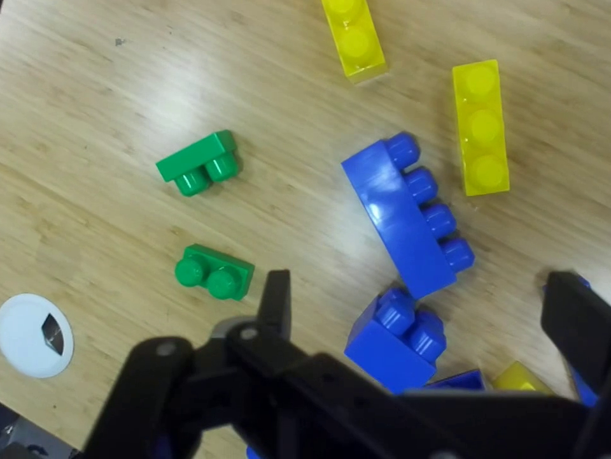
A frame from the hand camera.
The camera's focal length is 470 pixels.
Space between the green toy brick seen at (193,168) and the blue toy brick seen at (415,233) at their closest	9.2 centimeters
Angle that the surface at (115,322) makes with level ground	0°
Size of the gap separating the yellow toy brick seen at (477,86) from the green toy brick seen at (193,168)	18.0 centimeters
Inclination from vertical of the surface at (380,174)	89°
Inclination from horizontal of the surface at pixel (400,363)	10°
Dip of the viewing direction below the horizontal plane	73°
